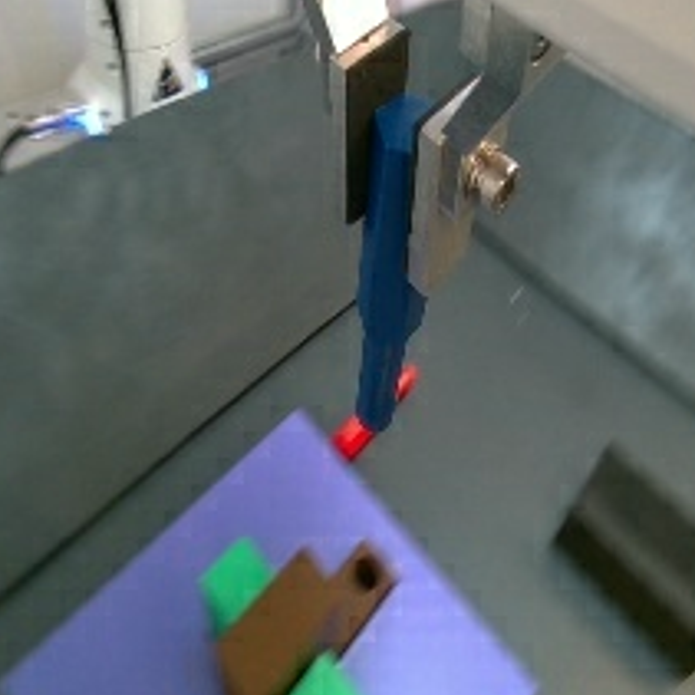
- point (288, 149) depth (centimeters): 53
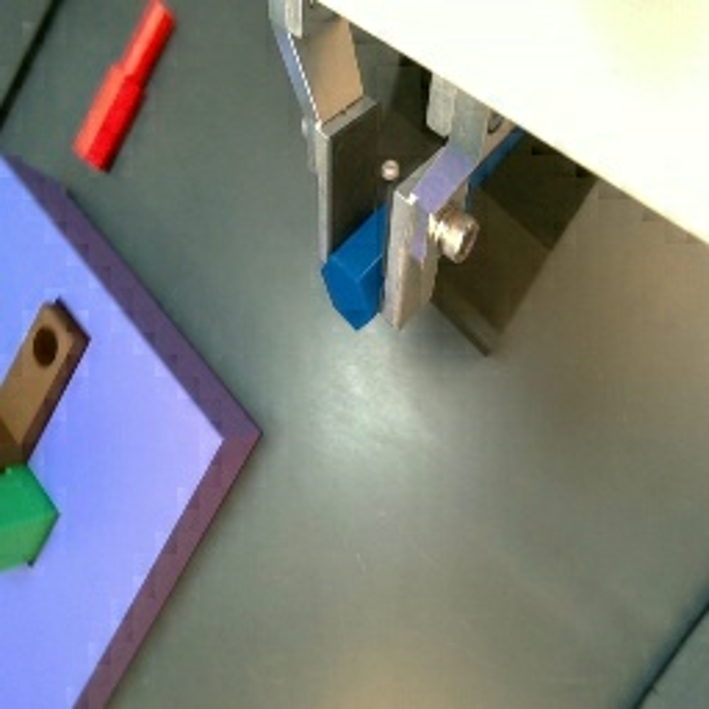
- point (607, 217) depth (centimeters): 25
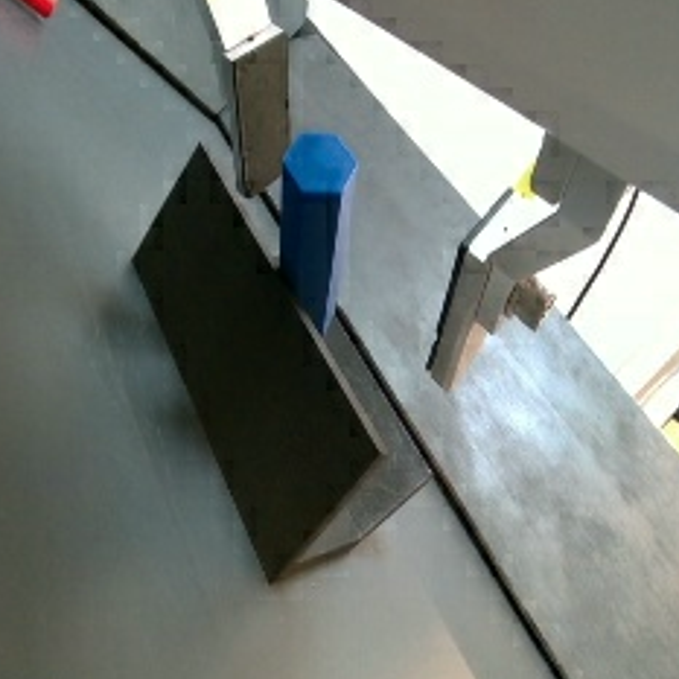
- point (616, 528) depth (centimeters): 35
